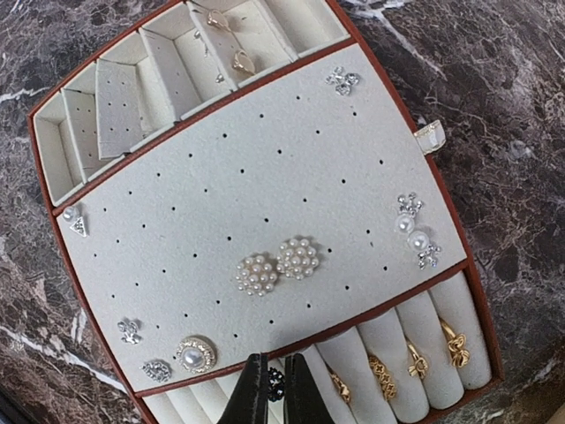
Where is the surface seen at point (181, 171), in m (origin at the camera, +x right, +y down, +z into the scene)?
(-0.033, -0.015, 0.105)

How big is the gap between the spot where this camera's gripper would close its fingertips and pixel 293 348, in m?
0.010

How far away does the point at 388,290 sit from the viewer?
0.095m

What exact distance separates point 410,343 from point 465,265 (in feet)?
0.114

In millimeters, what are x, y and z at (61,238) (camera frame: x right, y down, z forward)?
(-96, 12, 113)

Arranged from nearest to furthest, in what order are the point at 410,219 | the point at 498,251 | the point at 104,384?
the point at 410,219 → the point at 498,251 → the point at 104,384

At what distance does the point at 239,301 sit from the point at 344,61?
93 mm

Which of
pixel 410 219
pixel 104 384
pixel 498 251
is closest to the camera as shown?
pixel 410 219

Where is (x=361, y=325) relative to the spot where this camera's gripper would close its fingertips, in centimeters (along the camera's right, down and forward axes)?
(3.0, -1.3, 0.4)

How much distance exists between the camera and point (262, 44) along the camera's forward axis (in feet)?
0.394

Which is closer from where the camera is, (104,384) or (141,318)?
(141,318)

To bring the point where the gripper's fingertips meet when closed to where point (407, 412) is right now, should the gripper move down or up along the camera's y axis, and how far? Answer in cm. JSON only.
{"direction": "down", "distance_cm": 2.9}

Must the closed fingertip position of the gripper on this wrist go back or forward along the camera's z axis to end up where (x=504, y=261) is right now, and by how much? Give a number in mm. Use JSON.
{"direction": "forward", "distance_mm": 18}

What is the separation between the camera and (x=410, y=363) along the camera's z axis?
9.7 centimetres

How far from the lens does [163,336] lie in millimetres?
107

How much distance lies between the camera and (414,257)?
0.308ft

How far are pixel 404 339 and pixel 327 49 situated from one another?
0.110 m

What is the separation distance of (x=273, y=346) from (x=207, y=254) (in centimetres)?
4.0

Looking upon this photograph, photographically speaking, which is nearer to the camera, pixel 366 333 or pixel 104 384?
pixel 366 333

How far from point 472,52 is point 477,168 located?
5.9cm

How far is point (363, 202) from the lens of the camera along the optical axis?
9.6 centimetres

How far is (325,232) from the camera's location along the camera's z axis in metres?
0.098

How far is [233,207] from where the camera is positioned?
10.3 centimetres

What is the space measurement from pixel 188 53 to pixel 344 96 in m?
0.077

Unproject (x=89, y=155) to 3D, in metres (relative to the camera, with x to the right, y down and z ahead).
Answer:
(-0.084, -0.026, 0.118)

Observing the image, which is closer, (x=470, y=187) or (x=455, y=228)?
(x=455, y=228)

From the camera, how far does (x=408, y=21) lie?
0.116 m
